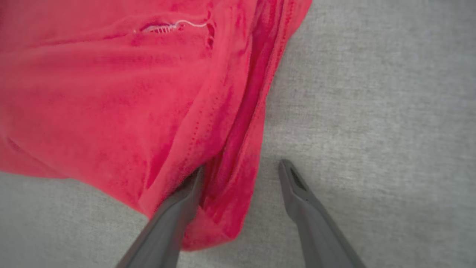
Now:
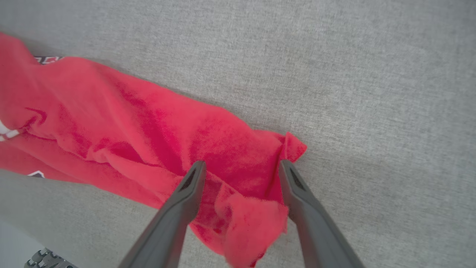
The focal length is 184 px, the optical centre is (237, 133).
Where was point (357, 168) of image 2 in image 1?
[420, 230]
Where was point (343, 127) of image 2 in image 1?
[394, 175]
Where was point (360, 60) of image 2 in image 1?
[402, 80]
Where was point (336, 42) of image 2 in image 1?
[366, 60]
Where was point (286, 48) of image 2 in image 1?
[300, 76]
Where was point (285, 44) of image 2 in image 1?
[298, 69]
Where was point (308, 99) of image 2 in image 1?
[339, 140]
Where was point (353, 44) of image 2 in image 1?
[388, 61]
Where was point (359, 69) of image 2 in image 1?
[403, 92]
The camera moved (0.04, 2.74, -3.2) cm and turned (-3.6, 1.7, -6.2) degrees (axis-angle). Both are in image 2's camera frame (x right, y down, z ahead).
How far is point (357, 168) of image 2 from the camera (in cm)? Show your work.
In image 1: (420, 230)
Lens distortion: too large to triangulate
Depth ~ 12.2 cm
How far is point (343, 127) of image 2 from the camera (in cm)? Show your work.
In image 1: (394, 175)
Lens distortion: too large to triangulate
Depth ~ 12.5 cm
